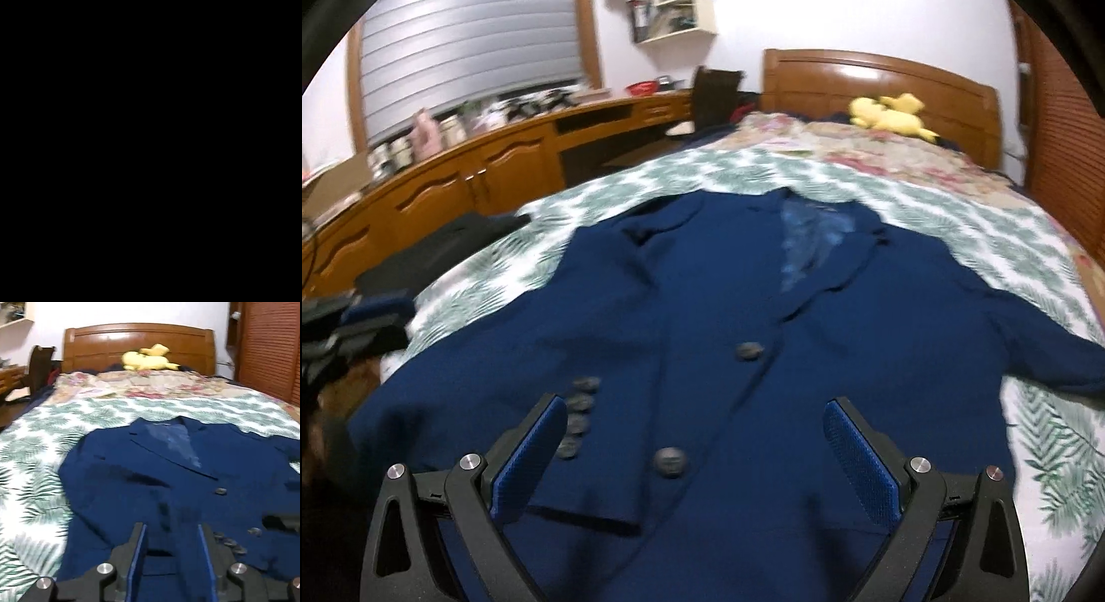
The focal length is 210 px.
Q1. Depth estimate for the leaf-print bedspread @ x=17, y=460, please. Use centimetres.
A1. 44.0 cm

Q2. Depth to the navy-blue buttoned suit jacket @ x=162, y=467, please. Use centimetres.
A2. 38.5 cm

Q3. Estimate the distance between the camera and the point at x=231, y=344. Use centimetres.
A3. 185.6 cm

